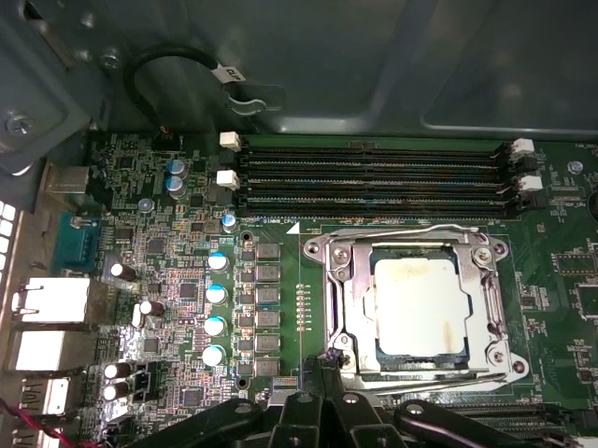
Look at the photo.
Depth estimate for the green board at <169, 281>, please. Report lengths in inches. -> approximately 6.8 in
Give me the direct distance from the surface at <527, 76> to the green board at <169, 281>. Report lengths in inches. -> approximately 7.3 in
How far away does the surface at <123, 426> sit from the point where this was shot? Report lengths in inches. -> approximately 5.8 in
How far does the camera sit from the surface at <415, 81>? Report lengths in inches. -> approximately 6.5 in
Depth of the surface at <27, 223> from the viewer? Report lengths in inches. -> approximately 5.7 in
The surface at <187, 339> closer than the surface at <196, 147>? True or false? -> true
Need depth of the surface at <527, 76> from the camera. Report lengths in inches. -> approximately 6.3 in
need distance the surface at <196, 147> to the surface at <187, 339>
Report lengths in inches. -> approximately 3.8 in
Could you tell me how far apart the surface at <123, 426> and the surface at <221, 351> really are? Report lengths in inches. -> approximately 1.9 in
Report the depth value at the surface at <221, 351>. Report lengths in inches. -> approximately 6.2 in
